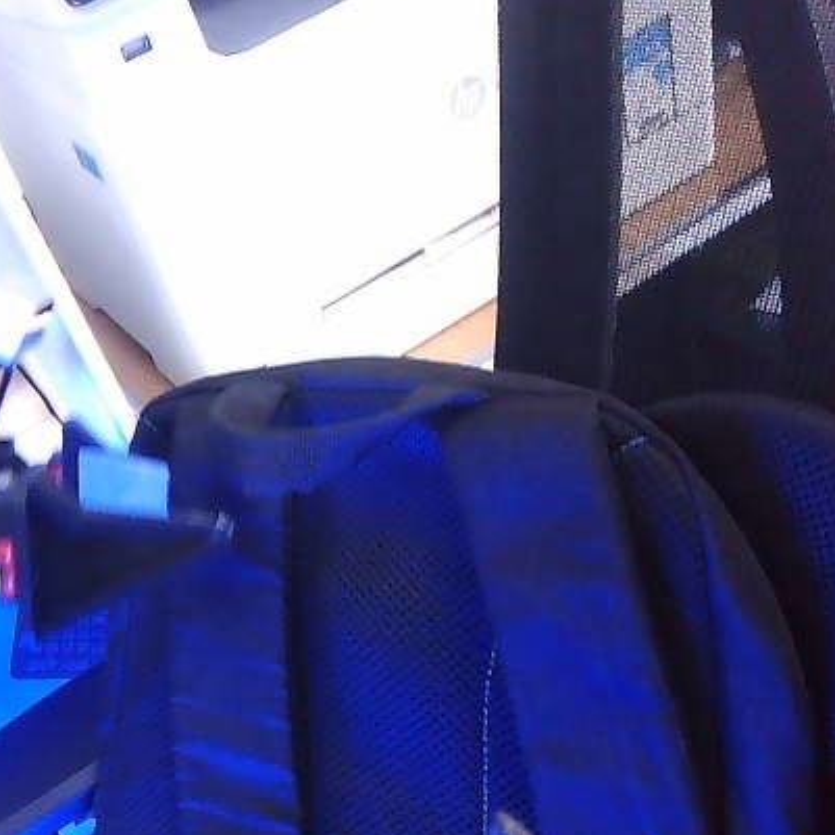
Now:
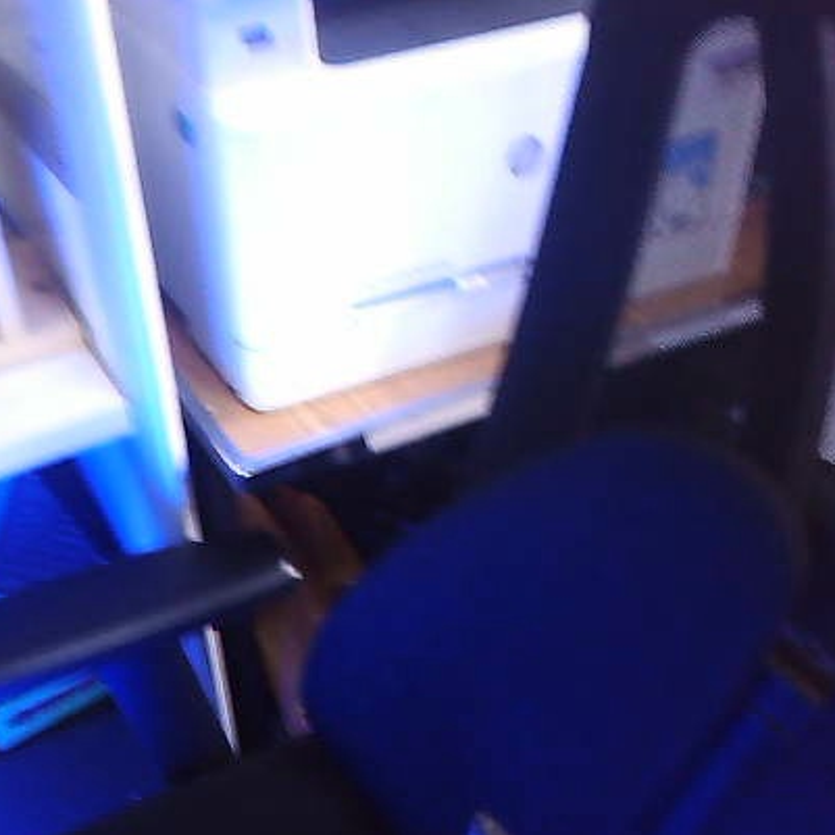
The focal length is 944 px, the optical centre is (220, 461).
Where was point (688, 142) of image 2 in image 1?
[639, 40]
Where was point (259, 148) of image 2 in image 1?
[173, 168]
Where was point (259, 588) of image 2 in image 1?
hidden
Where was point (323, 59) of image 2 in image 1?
[217, 50]
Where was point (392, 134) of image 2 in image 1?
[316, 112]
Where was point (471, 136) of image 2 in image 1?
[403, 90]
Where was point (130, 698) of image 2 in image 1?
hidden
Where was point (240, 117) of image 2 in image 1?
[143, 140]
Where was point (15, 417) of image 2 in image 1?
out of view
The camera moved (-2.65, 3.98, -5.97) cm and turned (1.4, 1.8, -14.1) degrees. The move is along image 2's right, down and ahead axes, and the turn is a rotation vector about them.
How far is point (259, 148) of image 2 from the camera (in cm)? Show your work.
Same point in image 1: (173, 168)
Lens distortion: small
With the camera's turn undone = (173, 168) rotated by (-1.4, -1.8, 14.1) degrees = (214, 186)
Shift in x = 214 - 259 = -45 px
Pixels from centre = 214 - 220 = -6 px
Depth = (focal length * move right - pixels from centre * move ahead) / shift = (944 * (-2.65) - (-6) * (-5.97)) / (-45) = (-2501.6 - 35.82) / (-45) = -2537.42 / (-45) = 56.4 cm
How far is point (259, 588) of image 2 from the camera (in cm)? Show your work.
Same point in image 1: hidden, so can't triangulate
Depth ~ 63.3 cm
